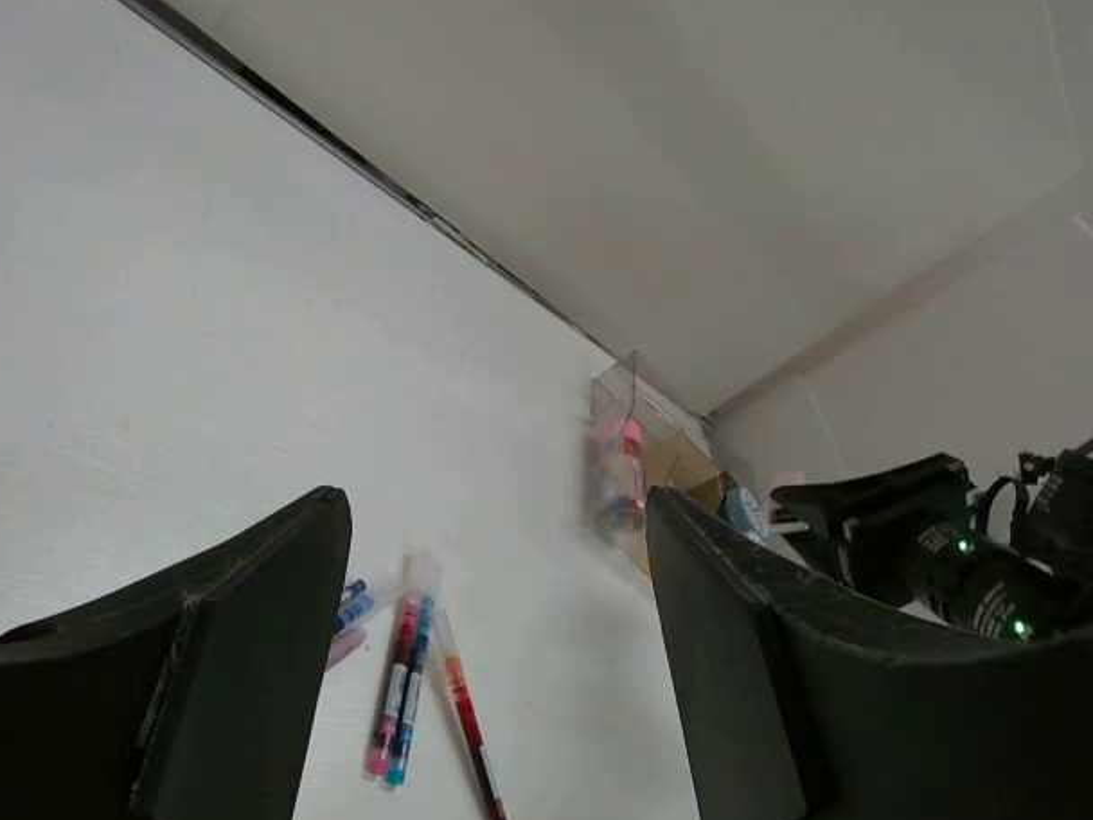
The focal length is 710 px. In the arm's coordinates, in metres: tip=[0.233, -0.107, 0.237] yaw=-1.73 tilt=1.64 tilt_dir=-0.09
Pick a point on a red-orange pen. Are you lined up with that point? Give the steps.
Red-orange pen: pixel (479, 772)
Where the gripper would land if lowered straight down: (80, 769)
Offset right in the image ≈ 0.201 m
Offset up in the image ≈ 0.045 m
Image right, in the arm's axes = (cos(yaw), sin(yaw)) = (cos(-1.73), sin(-1.73)) = (-0.159, -0.987)
Image up, in the arm's axes = (-sin(yaw), cos(yaw)) = (0.987, -0.159)
Move = offset right × image right + offset up × image up = 0.201 × (-0.159, -0.987) + 0.045 × (0.987, -0.159) = (0.012, -0.206) m
Goal = tip + move = (0.233, -0.107) + (0.012, -0.206) = (0.245, -0.313) m
Distance to move = √(0.012² + (-0.206)²) = 0.206 m
Lined up (within 0.02 m)? 0.206 ≥ 0.02, so no
